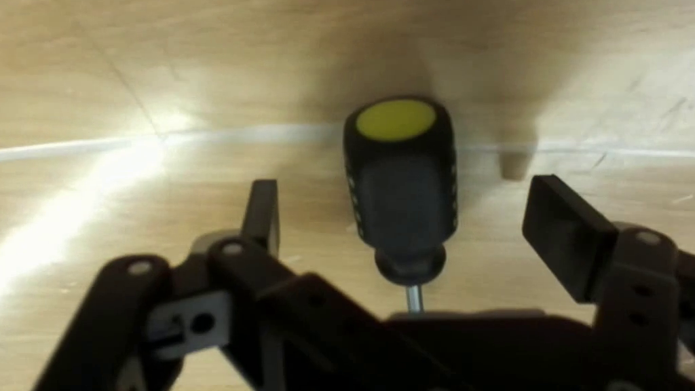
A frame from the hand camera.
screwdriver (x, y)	406,191
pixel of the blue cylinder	Not in frame.
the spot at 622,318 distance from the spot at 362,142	0.08 m.
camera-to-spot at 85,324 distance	0.09 m.
